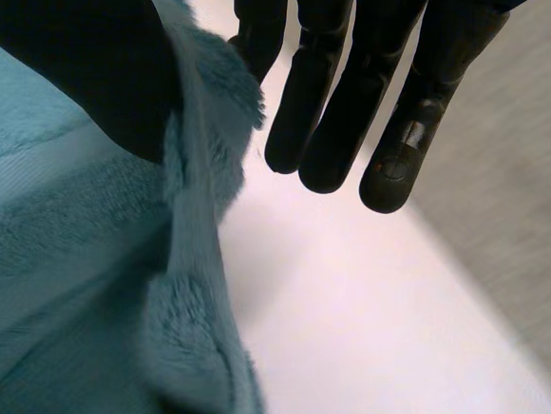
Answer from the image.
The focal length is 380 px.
The nearer to the camera, of the point at x=468, y=248 and the point at x=277, y=301, is the point at x=277, y=301.
The nearer to the camera, of the point at x=263, y=233 and the point at x=460, y=106, is the point at x=263, y=233.
The nearer to the camera, of the point at x=309, y=293 and the point at x=436, y=180, is the point at x=309, y=293.
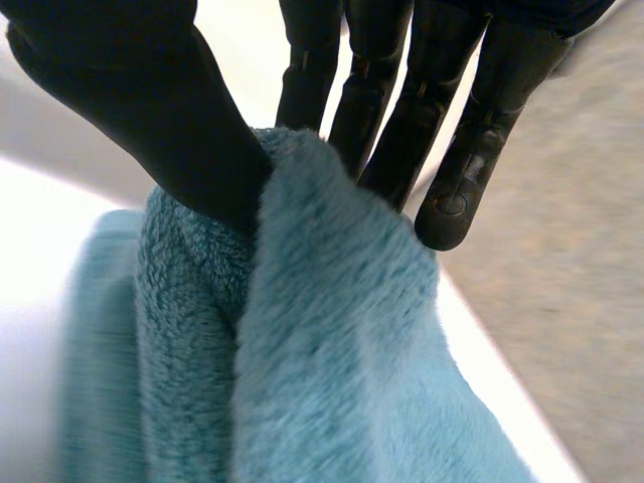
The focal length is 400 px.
The nearer to the camera, of the point at x=641, y=252 and the point at x=528, y=282, is the point at x=641, y=252.
The nearer to the camera, of the point at x=612, y=116 and the point at x=578, y=370, is the point at x=578, y=370.
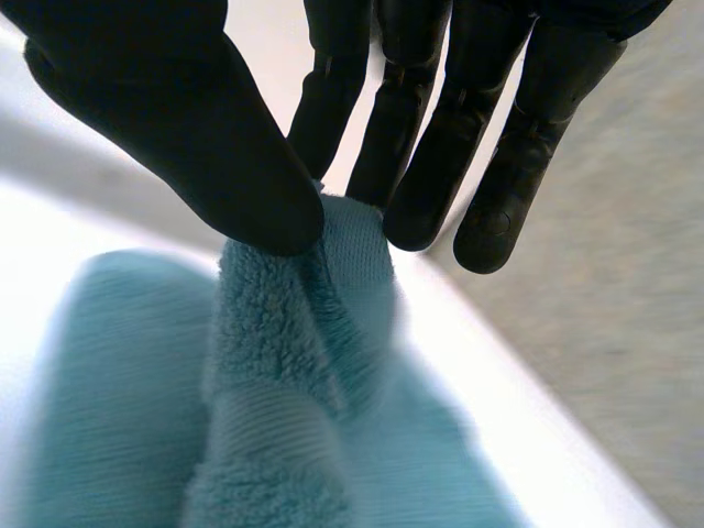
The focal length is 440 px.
The nearer to the camera, of the point at x=693, y=376 and the point at x=468, y=315, is the point at x=693, y=376.
